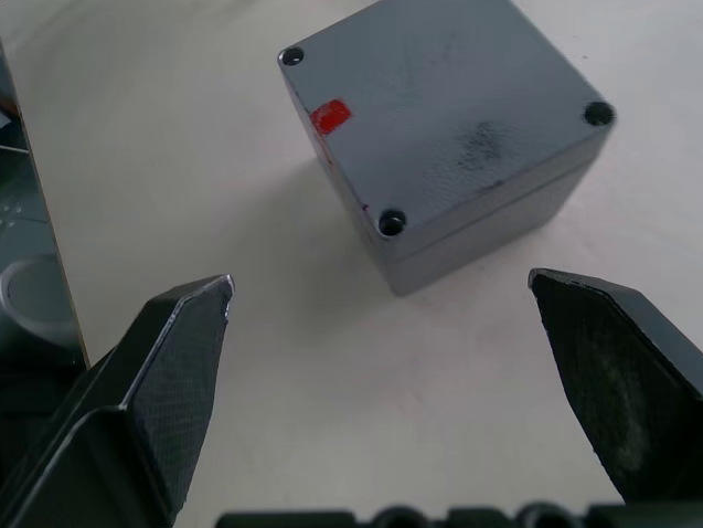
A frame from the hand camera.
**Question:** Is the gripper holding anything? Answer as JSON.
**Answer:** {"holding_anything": false}

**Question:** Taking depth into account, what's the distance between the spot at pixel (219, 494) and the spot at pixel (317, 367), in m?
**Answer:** 0.053 metres

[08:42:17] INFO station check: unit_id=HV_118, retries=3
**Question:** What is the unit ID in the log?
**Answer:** The unit ID is HV_118.

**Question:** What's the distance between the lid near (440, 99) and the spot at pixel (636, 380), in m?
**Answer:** 0.082 metres

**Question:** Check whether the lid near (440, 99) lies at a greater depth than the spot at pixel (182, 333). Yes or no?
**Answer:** yes

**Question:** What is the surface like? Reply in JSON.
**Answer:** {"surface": "plain, smooth, off-white"}

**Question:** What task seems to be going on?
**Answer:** The gripper seems to be approaching a grey box with its jaws open, perhaps to pick it up.

